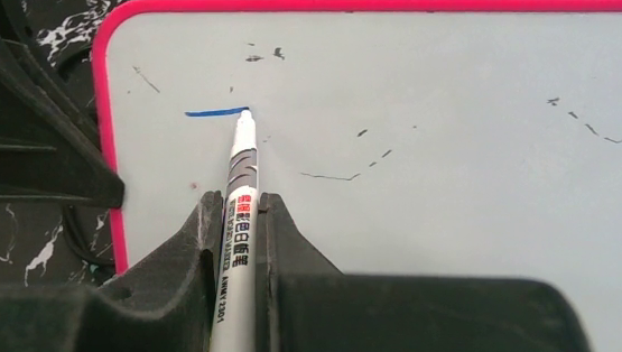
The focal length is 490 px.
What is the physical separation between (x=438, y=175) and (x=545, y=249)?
0.198 ft

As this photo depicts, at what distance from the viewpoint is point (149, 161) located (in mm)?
200

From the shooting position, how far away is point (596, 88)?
19.4 centimetres

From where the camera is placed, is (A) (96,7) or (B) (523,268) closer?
(B) (523,268)

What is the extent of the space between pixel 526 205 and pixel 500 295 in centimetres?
19.3

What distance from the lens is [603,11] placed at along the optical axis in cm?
18.3

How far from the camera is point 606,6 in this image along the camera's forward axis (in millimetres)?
182

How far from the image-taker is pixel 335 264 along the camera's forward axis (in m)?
0.219

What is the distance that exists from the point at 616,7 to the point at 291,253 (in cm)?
16.4

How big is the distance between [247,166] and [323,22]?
0.066m

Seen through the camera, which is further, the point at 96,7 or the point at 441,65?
the point at 96,7

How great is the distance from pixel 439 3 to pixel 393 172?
6.8 centimetres

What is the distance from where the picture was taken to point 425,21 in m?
0.182

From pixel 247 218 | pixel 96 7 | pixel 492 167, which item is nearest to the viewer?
pixel 247 218

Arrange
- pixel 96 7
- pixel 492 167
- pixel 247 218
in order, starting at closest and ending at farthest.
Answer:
pixel 247 218 < pixel 492 167 < pixel 96 7

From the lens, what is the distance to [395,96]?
19.2cm

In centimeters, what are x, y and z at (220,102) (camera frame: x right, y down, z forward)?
(-3.7, -2.9, 19.1)

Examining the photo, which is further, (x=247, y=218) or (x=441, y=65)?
(x=441, y=65)

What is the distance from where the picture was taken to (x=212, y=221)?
4.51 inches

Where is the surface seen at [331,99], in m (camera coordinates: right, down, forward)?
(0.008, -0.030, 0.192)

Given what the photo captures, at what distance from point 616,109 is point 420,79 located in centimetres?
7.8

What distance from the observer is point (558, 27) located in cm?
18.5

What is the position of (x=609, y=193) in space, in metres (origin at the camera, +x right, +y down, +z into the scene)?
(0.123, 0.007, 0.212)
